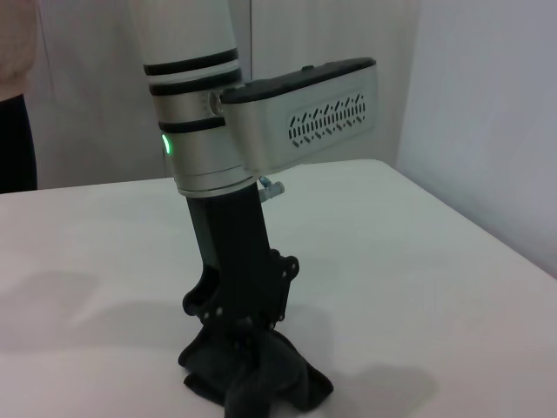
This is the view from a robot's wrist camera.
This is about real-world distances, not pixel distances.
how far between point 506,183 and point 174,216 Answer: 407 mm
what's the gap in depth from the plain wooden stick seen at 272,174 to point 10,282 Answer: This photo doesn't show any plain wooden stick.
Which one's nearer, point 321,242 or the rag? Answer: The rag
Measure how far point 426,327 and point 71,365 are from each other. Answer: 300 mm
